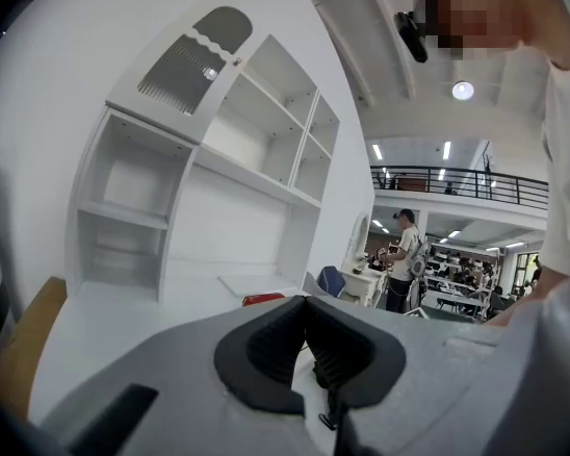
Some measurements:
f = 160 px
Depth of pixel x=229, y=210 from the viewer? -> 31.3 inches
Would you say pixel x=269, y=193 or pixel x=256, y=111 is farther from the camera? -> Pixel x=269, y=193
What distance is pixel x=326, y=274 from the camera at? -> 60.4 inches
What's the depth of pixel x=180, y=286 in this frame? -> 22.8 inches
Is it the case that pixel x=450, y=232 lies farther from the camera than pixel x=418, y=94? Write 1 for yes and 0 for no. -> 1
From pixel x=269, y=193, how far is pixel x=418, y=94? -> 245.8 inches
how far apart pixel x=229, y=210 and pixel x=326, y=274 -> 45.8 inches
